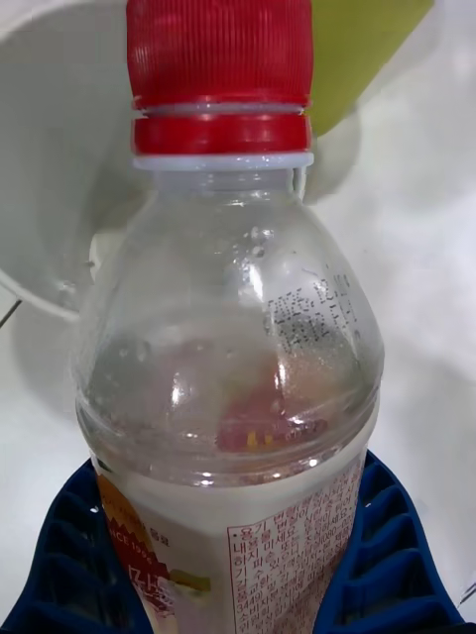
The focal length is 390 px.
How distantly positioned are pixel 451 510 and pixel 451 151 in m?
0.452

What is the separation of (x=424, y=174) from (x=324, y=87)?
0.205 m

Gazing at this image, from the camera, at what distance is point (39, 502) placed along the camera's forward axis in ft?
1.319

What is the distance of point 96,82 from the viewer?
0.920ft

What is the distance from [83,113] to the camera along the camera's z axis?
0.297 m

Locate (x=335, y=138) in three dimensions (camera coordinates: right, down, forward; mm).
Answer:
(125, -229, 491)

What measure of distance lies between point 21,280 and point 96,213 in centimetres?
19.9

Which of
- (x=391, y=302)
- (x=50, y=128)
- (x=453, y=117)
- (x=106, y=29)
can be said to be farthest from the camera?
(x=453, y=117)

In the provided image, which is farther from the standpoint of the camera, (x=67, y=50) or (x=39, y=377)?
(x=39, y=377)

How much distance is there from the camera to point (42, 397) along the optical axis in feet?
1.363

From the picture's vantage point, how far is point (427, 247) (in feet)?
1.605

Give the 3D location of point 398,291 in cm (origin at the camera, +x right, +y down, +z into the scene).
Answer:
(19.8, -3.4, 47.7)

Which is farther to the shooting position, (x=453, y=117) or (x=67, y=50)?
(x=453, y=117)

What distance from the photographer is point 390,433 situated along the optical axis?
455mm

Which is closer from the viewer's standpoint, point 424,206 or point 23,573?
point 23,573

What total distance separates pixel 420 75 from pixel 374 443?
19.01 inches

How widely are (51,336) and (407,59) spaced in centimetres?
57.3

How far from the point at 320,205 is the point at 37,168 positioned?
0.315 m

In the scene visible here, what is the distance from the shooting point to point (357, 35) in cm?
30.5

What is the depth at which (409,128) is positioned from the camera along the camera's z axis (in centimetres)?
50.5

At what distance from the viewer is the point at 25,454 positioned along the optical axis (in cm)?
40.7

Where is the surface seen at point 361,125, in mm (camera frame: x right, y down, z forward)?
(160, -249, 497)

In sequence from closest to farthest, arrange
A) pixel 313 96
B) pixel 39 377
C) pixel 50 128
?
pixel 50 128 → pixel 313 96 → pixel 39 377
